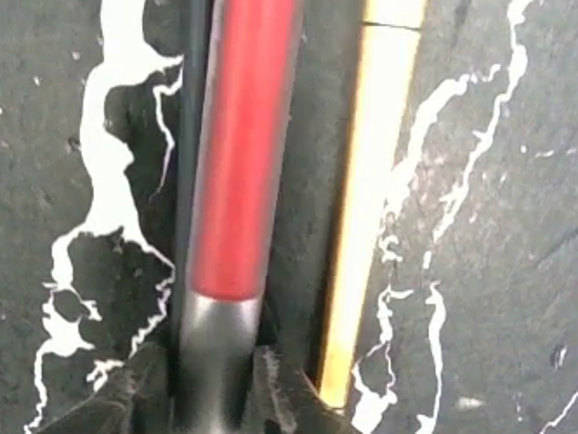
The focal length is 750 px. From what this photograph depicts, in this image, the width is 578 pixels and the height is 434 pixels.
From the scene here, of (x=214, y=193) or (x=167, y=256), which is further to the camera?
(x=167, y=256)

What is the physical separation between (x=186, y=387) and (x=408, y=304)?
4.6 cm

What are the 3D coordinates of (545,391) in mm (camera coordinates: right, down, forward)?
(53, 36, 156)

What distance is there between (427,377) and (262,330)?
1.40 inches

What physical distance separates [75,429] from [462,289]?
8.1 centimetres

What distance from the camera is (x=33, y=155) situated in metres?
0.131

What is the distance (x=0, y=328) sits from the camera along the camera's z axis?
14.5 cm

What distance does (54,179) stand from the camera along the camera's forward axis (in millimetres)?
133

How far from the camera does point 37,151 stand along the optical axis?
0.131 meters

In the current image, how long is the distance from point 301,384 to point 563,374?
66mm

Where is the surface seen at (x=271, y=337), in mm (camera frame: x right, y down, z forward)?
(-4, 24, 148)

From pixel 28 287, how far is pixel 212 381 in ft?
0.133

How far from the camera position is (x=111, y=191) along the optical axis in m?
0.134

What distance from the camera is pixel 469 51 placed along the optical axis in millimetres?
127

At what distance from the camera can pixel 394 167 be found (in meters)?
0.135

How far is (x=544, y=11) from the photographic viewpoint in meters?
0.125

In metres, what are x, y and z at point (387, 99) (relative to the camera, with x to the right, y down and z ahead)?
(0.016, -0.019, 0.129)

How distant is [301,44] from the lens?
12.6cm
